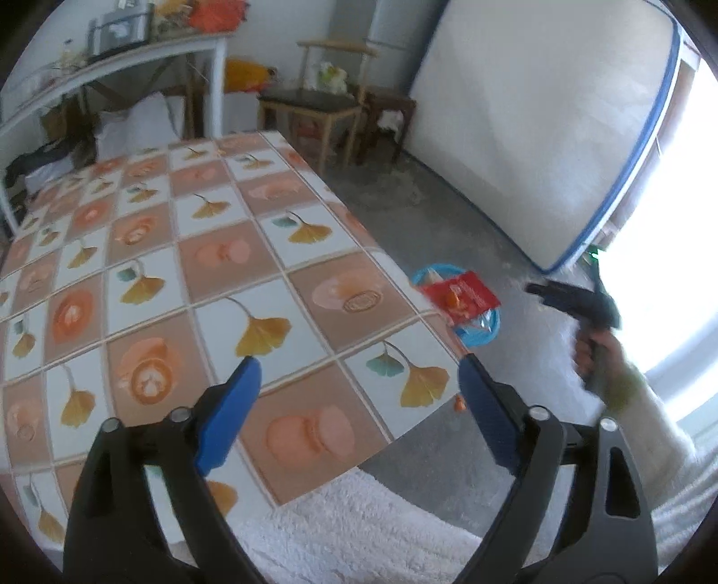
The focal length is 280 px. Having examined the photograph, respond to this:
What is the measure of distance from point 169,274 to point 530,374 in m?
1.04

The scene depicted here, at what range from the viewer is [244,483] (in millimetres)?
136

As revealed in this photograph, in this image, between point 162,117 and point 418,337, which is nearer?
point 418,337

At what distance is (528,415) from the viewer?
66 millimetres

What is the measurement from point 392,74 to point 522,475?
216.8 cm

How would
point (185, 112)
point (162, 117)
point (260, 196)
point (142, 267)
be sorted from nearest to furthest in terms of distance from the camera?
point (142, 267) → point (260, 196) → point (162, 117) → point (185, 112)

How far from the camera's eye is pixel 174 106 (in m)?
0.96

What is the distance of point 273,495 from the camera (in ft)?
0.45

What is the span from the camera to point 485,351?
84.6 cm

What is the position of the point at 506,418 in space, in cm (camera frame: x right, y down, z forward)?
(4.4, 4.0, 6.9)

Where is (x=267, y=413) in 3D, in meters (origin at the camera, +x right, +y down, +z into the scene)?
(-0.066, 0.090, 0.173)

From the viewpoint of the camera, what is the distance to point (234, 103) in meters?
1.32

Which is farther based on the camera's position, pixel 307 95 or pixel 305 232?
pixel 307 95

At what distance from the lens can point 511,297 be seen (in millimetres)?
1051

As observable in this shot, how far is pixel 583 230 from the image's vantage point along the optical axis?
98.6 cm

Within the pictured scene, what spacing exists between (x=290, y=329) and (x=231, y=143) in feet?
1.39

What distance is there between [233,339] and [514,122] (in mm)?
1568

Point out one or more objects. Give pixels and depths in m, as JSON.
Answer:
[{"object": "table", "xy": [179, 270], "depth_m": 0.237}]
